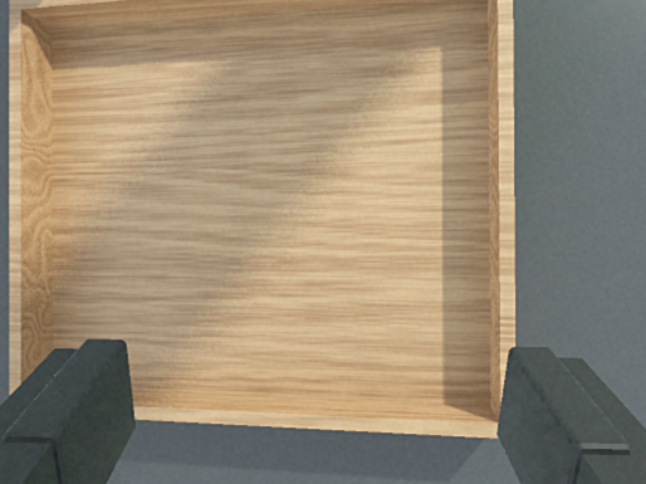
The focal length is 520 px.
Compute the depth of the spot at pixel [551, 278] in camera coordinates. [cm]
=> About 18.1 cm.
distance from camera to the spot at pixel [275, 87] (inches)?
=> About 7.5 in.
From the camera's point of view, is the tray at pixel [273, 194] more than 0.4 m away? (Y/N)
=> N.
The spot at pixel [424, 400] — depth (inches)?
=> About 7.2 in.
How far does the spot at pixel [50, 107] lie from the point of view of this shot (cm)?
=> About 20.2 cm.
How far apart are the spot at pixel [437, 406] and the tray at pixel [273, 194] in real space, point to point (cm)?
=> About 9.4 cm.
